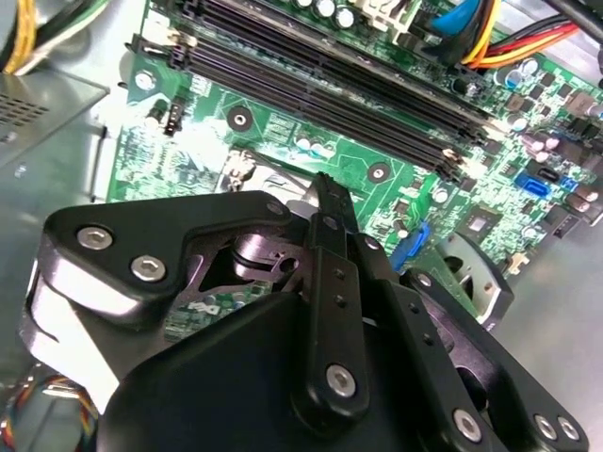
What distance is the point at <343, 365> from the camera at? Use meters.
It's about 0.068 meters away.
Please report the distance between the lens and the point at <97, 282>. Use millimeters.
Looks like 65 millimeters.
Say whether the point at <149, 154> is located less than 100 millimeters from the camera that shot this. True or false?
False
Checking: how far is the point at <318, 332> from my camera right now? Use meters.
Around 0.073 meters.
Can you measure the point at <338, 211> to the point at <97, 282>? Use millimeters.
Close to 92 millimeters.
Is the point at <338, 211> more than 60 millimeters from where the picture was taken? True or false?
True
